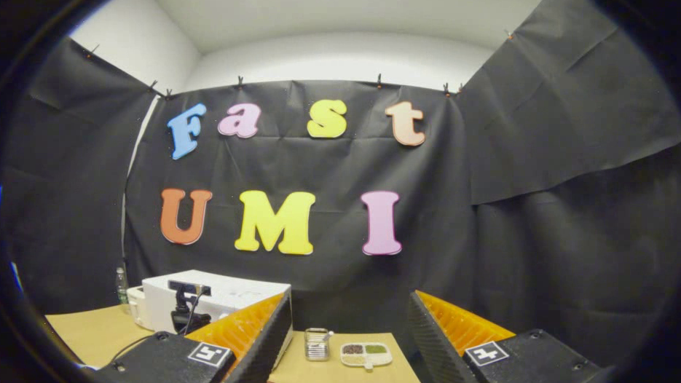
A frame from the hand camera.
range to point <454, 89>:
117.4 cm.
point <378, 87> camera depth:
117.6 cm.
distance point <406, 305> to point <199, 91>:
176.4 cm.
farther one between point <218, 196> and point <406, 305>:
Point <218, 196>.
